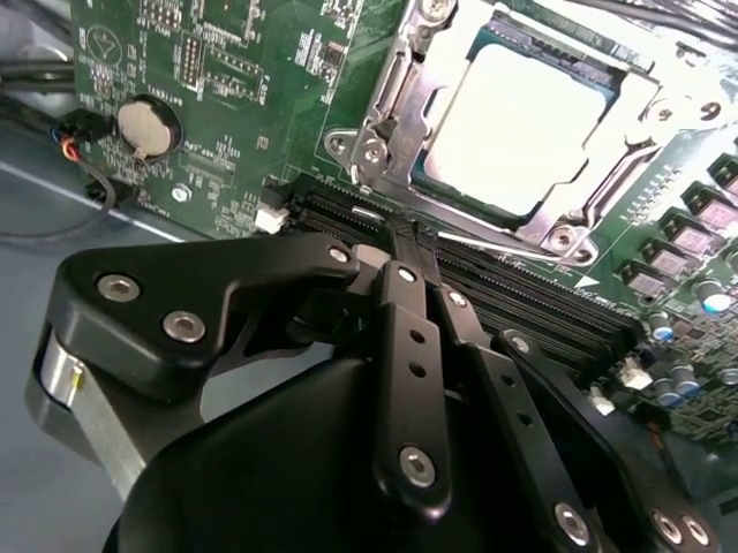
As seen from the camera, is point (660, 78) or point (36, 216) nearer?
point (660, 78)

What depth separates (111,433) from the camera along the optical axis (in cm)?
6.6

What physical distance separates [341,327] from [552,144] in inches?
3.22

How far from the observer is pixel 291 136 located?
0.16 meters

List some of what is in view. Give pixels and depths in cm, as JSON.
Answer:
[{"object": "green board", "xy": [232, 69], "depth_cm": 14.8}, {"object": "cpu cover", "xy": [404, 115], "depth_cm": 13.7}, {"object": "thin bright lever", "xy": [496, 247], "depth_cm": 16.6}]

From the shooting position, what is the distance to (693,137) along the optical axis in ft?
0.43

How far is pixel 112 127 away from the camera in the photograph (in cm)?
16.9

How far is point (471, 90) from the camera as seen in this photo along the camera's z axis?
0.13 meters

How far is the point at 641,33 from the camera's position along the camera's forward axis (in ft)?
0.39

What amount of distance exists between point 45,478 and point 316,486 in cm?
9.5

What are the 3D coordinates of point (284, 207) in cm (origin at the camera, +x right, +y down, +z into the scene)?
(-2.9, -2.3, 15.9)

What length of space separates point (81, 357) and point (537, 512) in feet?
0.23

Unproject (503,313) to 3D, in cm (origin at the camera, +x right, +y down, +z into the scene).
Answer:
(5.4, 1.6, 18.3)

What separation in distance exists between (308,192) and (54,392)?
0.10 metres

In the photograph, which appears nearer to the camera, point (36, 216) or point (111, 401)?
point (111, 401)

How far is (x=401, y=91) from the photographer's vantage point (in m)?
0.14

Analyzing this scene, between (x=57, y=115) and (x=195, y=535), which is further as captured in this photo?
(x=57, y=115)

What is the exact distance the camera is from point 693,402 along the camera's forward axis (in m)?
0.19
